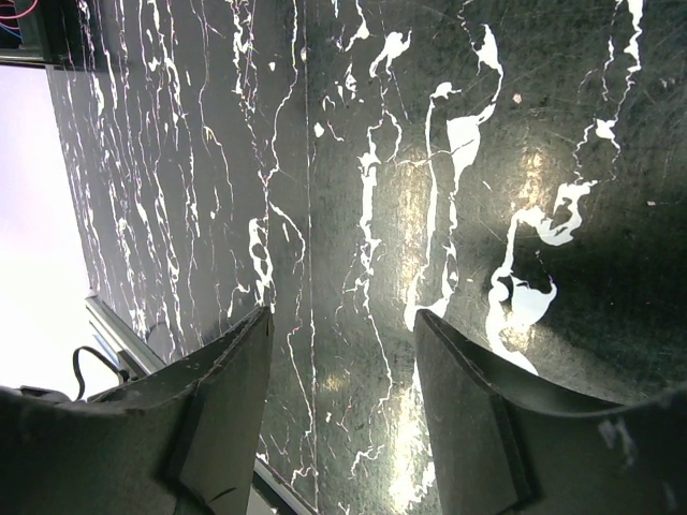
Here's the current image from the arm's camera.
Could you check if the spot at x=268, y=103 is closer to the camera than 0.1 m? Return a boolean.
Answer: False
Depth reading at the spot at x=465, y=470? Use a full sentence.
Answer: The spot at x=465, y=470 is at a depth of 0.087 m.
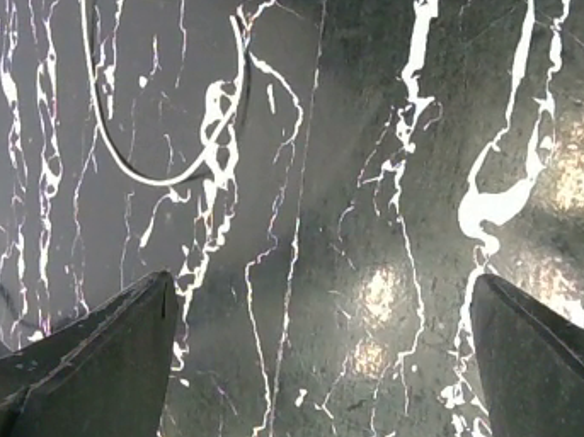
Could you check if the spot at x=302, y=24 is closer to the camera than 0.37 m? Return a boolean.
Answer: True
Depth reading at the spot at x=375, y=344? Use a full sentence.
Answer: The spot at x=375, y=344 is at a depth of 0.227 m.
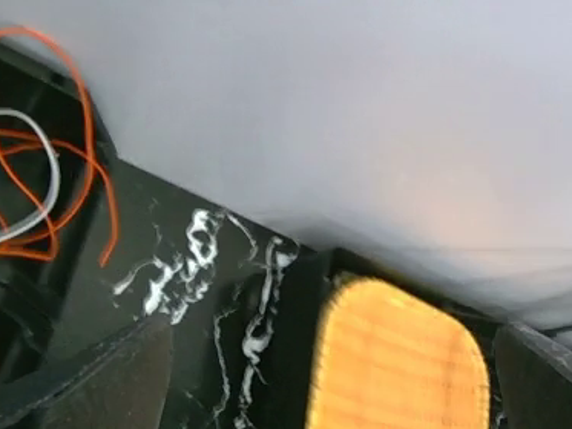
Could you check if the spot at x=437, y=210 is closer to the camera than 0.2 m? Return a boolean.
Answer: False
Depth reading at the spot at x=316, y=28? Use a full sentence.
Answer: The spot at x=316, y=28 is at a depth of 0.283 m.
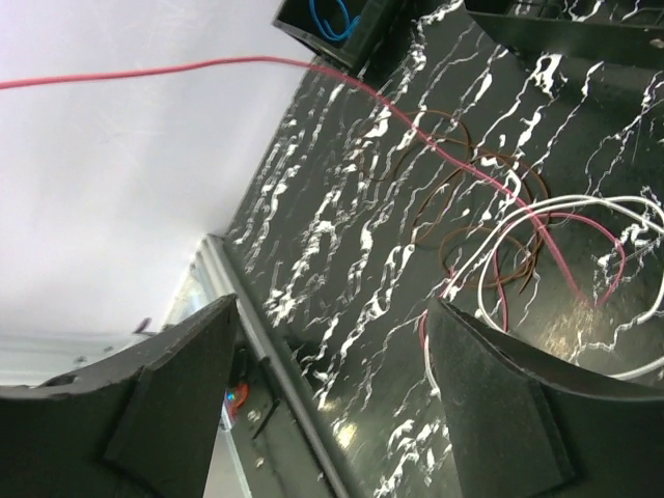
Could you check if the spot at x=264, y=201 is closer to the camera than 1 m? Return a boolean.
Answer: True
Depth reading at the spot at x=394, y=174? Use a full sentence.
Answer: The spot at x=394, y=174 is at a depth of 0.438 m.
